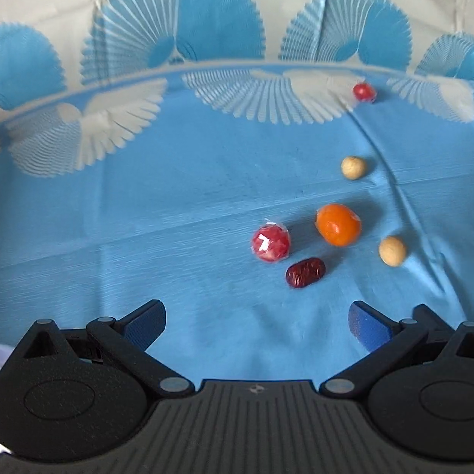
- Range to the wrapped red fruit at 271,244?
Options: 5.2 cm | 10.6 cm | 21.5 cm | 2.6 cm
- 21.5 cm
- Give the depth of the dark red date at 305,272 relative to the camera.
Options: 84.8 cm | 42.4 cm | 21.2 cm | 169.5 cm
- 21.2 cm
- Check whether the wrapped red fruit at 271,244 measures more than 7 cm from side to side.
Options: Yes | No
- No
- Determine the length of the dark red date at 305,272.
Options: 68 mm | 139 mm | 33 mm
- 33 mm
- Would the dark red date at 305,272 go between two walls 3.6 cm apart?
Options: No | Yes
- Yes
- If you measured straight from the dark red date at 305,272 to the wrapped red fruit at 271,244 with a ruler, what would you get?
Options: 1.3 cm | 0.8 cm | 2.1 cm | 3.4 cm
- 3.4 cm
